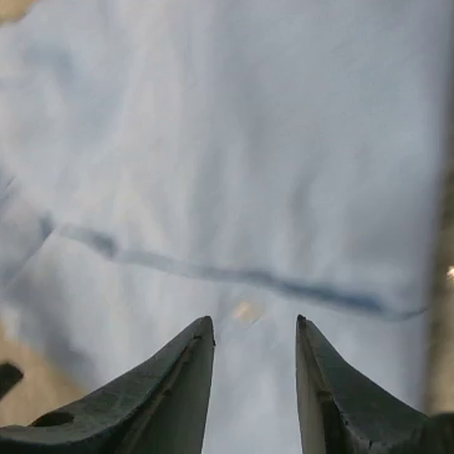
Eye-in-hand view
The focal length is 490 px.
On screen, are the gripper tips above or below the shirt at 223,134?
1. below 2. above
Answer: 1
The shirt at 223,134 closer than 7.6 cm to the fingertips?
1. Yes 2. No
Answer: 2
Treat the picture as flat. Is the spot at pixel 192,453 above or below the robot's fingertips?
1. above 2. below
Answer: 2
